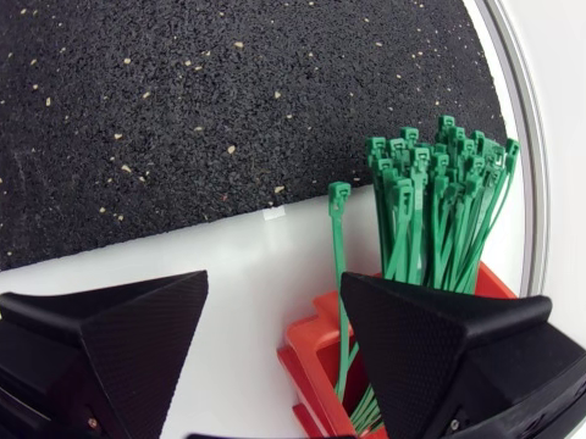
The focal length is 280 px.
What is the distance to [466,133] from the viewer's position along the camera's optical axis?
0.23 m

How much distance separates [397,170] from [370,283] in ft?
0.19

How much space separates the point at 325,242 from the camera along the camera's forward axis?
19.8 cm

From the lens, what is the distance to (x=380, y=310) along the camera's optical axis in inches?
3.28

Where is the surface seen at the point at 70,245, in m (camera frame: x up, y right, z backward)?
(-0.018, -0.136, -0.130)

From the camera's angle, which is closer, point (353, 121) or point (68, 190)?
point (68, 190)

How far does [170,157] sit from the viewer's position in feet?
0.48

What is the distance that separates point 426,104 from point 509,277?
11.93 inches

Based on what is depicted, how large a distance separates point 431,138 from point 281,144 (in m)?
0.14

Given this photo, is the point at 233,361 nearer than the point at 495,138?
Yes

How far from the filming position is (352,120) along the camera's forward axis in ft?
0.60

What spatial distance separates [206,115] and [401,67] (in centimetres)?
16.4

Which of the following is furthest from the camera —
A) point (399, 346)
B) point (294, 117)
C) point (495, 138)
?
point (495, 138)

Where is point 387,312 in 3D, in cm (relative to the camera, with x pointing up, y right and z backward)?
(-2.9, 2.9, -7.8)

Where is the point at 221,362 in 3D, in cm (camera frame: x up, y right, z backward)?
(-10.8, -5.1, -18.2)

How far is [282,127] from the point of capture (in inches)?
6.60

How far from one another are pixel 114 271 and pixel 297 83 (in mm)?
172

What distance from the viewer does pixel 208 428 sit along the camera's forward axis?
18.4 cm

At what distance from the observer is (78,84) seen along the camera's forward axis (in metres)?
0.12

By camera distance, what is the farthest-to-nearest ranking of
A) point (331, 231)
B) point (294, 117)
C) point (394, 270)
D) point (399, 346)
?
point (331, 231)
point (294, 117)
point (394, 270)
point (399, 346)

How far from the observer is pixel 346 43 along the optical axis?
177 mm

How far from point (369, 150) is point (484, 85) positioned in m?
0.26

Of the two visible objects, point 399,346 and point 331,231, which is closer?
point 399,346
